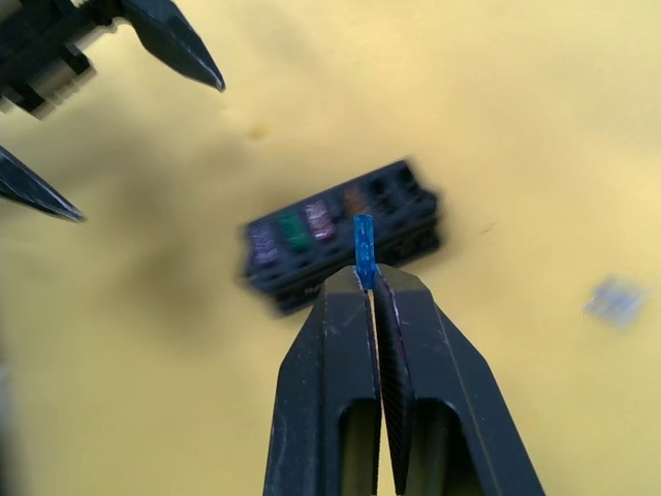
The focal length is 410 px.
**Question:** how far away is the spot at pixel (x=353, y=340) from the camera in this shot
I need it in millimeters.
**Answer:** 67 millimeters

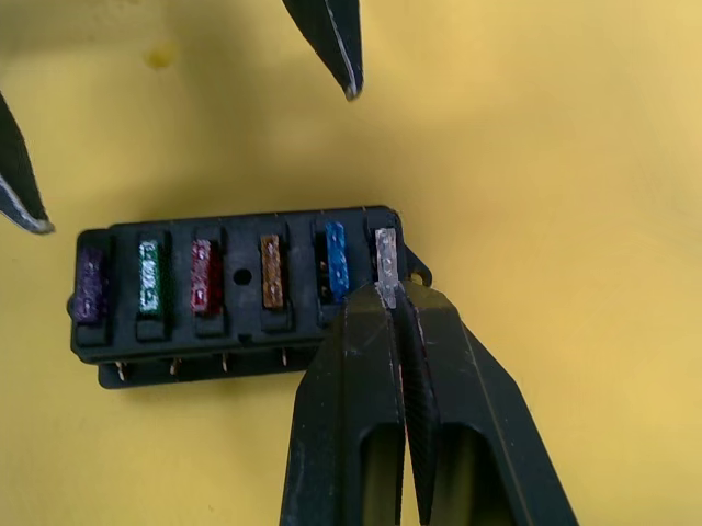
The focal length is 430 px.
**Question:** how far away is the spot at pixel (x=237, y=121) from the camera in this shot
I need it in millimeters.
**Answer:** 152 millimeters

